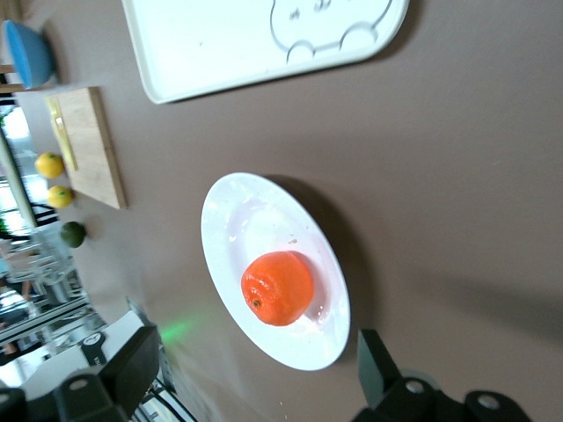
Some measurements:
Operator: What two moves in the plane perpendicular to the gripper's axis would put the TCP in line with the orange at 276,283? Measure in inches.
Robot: To line the gripper up with the orange at 276,283 in its own frame, it should move 0.2in to the right and 0.9in down.
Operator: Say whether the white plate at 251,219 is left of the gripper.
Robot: yes
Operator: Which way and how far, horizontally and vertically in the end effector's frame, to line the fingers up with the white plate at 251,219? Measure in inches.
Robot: The gripper should go 0.9in to the left and 1.0in up.
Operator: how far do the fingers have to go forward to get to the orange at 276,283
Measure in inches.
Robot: Roughly 5.8in ahead of the tips.
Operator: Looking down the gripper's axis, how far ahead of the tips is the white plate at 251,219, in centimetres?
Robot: Close to 22.4cm.
